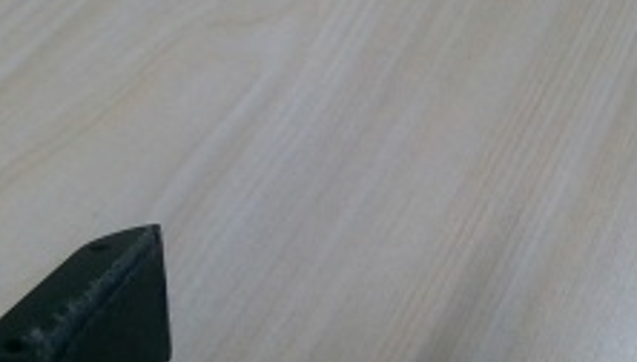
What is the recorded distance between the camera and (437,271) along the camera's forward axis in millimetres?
154

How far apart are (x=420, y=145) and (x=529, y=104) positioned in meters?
0.037

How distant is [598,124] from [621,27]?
0.138 ft

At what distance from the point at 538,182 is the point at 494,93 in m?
0.031

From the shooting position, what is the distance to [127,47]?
18.9 centimetres

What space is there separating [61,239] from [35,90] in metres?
0.049

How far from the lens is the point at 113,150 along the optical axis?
170 millimetres

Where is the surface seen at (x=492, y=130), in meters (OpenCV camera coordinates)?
(0.049, -0.014, 0.176)

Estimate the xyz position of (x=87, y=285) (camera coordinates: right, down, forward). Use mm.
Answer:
(-28, 13, 76)

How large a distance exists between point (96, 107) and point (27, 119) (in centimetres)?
1.8

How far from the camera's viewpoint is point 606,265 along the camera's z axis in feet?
0.507

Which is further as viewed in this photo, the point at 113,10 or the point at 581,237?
the point at 113,10

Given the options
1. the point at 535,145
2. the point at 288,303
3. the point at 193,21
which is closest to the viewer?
the point at 288,303

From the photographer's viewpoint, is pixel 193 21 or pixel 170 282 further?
pixel 193 21

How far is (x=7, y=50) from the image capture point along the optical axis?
18.7 cm

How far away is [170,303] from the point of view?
149 millimetres

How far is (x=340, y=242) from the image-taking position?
0.157 m

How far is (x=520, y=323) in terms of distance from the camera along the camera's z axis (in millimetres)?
147

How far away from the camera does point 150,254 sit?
8.9 cm

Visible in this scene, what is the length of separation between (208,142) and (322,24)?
5.4 cm

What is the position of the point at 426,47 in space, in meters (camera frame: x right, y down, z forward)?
(0.033, -0.040, 0.191)

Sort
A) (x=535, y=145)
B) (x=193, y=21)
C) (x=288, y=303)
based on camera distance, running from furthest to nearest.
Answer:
(x=193, y=21), (x=535, y=145), (x=288, y=303)

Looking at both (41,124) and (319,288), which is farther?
(41,124)
